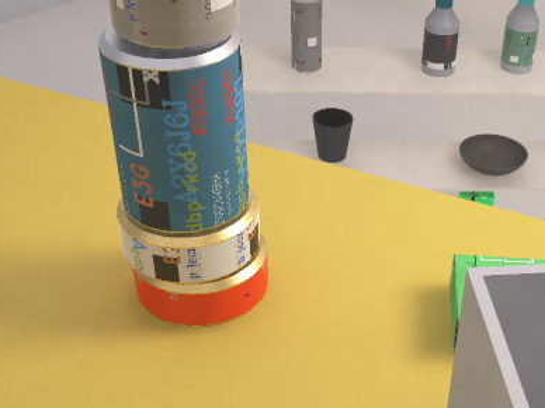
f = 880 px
**At what distance from the camera does point (114, 21) appear?**
roughly 18.7 inches

**For my depth test, please say which of the can near (177, 132) and point (343, 240) is the farther object.**
point (343, 240)

**Which is closest to the camera between point (141, 89) and point (82, 76)?**
point (141, 89)

**Tell me whether point (527, 349) is closer to the camera than point (38, 93).**
yes

